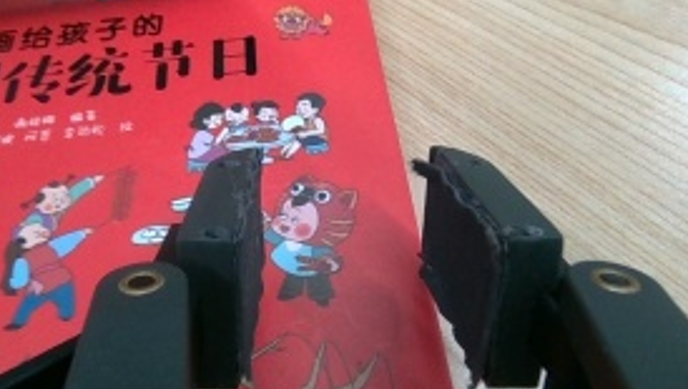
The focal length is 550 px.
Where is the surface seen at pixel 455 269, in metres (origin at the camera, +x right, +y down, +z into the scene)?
(0.017, 0.011, 0.086)

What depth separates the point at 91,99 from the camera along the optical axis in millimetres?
141

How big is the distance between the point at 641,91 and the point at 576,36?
0.025 m

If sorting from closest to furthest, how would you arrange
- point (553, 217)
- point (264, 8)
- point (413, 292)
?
point (413, 292) → point (553, 217) → point (264, 8)

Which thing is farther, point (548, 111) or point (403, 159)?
point (548, 111)

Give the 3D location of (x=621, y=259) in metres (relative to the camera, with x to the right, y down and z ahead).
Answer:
(0.064, 0.015, 0.132)

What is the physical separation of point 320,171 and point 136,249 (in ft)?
0.150

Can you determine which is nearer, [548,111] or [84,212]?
[84,212]

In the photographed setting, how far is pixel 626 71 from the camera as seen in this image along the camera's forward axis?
16.0 cm

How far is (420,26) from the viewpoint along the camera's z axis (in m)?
0.170

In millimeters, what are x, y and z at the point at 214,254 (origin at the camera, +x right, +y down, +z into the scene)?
(-17, 8, 70)

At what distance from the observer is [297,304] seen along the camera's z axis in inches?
4.52

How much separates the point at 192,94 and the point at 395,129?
0.179ft

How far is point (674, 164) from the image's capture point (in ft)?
0.476

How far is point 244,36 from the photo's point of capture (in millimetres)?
153

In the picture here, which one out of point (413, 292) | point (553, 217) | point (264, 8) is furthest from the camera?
point (264, 8)

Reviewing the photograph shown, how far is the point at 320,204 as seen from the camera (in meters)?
0.126

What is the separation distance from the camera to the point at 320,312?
114 mm

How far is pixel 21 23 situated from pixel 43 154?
0.174 ft

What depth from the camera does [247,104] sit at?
0.141 m

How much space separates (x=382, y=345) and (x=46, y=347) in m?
0.068

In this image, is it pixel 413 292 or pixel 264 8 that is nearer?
pixel 413 292

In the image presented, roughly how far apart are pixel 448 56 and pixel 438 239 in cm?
8.8
